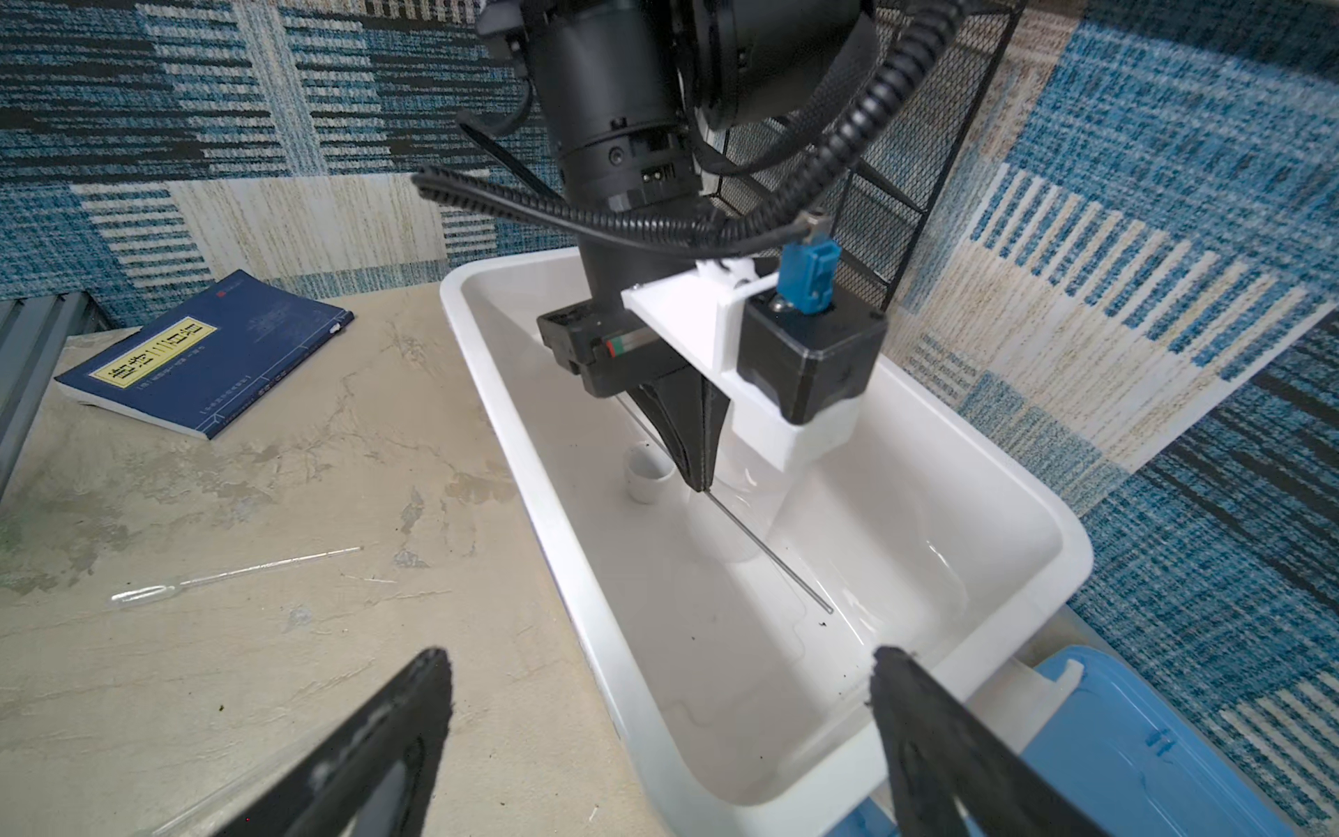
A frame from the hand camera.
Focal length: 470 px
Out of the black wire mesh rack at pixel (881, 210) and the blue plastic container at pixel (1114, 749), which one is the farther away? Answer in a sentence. Seen from the camera, of the black wire mesh rack at pixel (881, 210) and the blue plastic container at pixel (1114, 749) the further one is the black wire mesh rack.
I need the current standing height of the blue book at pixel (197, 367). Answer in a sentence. The blue book at pixel (197, 367) stands 2.2 cm high.
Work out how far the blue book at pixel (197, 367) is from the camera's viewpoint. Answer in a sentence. The distance from the camera to the blue book at pixel (197, 367) is 43.3 cm.
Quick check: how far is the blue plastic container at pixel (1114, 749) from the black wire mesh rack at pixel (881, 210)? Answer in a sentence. Between the blue plastic container at pixel (1114, 749) and the black wire mesh rack at pixel (881, 210), the distance is 45.5 cm.
